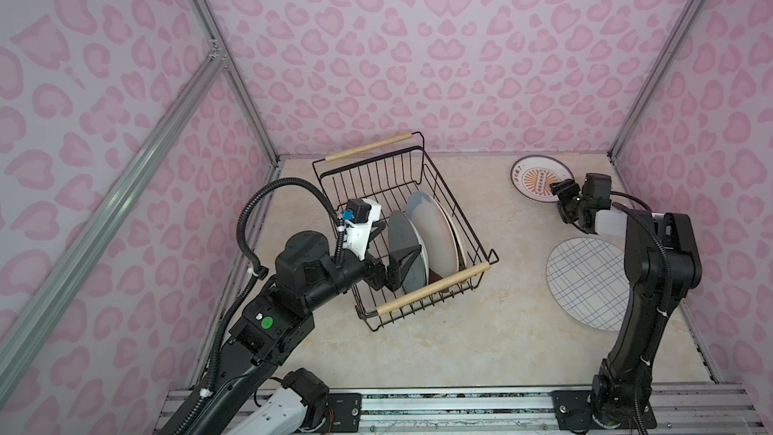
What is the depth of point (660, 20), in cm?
91.7
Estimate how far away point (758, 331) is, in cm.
74.8
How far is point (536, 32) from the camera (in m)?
0.95
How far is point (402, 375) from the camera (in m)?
0.80
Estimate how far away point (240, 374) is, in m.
0.44
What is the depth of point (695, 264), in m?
0.56
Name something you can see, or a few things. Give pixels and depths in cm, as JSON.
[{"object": "pastel abstract pattern plate", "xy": [438, 225], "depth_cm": 80.7}, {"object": "white star cartoon plate", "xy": [455, 235], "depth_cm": 78.5}, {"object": "aluminium base rail", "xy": [476, 412], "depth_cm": 75.8}]
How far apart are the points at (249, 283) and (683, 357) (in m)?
0.93
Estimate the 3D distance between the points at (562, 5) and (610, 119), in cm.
43.6
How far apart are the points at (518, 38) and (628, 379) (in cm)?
81.3
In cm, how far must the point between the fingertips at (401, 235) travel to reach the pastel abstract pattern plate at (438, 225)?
17.0
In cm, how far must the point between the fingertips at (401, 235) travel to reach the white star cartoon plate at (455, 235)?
17.3
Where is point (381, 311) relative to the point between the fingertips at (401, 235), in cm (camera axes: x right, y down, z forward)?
-4.2, 15.2, 4.0
